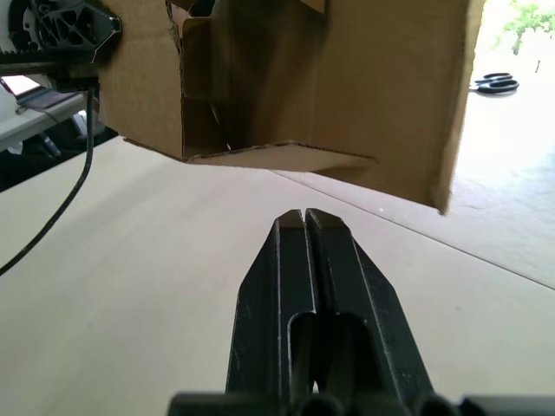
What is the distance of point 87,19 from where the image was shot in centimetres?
13.5

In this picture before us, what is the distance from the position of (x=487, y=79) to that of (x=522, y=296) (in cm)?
37.3

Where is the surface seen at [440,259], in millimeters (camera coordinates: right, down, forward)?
(125, 41, 260)

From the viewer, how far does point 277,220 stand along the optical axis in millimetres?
85

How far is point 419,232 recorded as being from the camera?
0.288 meters

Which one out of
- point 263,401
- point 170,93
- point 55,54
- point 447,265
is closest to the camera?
point 263,401

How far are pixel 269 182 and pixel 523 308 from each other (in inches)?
10.36

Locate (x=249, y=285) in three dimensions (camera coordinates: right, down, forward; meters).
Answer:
(-0.006, 0.016, 0.069)

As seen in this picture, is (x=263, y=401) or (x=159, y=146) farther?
(x=159, y=146)

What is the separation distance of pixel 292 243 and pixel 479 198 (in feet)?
0.930

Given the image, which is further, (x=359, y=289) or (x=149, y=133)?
(x=149, y=133)

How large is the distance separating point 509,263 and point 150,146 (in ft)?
0.812

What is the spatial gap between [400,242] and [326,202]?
89mm

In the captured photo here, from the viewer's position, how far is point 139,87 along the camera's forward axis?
129 mm

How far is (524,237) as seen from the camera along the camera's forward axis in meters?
0.250

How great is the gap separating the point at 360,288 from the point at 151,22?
0.352ft

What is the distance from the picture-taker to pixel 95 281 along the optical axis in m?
0.314

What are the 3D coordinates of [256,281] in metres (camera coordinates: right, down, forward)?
(-0.004, 0.015, 0.069)

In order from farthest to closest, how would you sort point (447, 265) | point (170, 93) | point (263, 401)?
1. point (447, 265)
2. point (170, 93)
3. point (263, 401)

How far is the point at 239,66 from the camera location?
0.156 metres

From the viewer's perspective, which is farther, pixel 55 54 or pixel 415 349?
pixel 55 54

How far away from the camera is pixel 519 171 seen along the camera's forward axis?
1.012 feet

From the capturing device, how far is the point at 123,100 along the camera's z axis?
14.3cm
